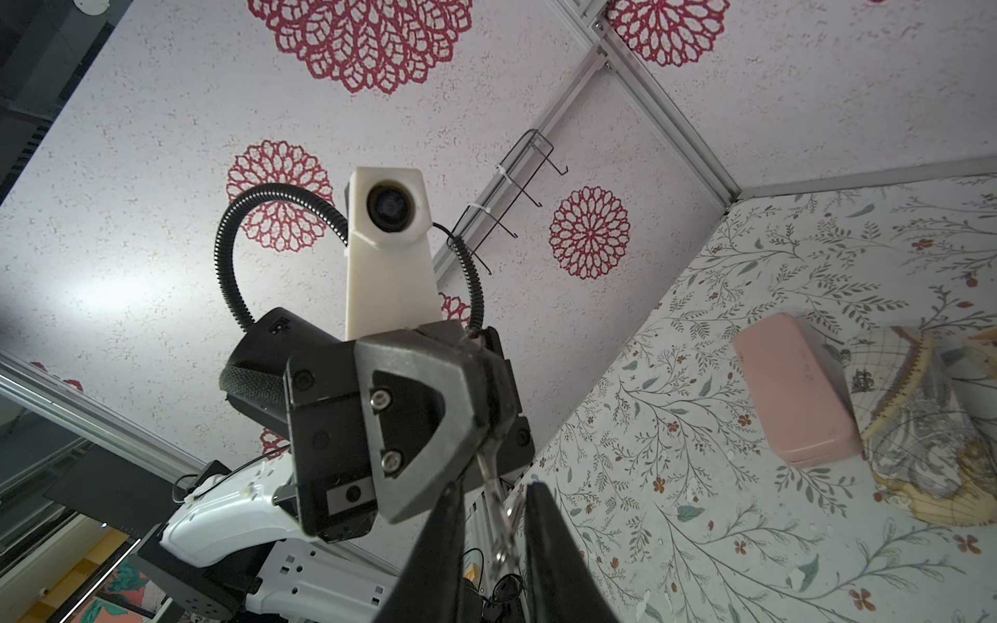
Determine how far the end effector tips are from the pink case near x=793, y=393. I need it in inches.
approximately 15.7 inches

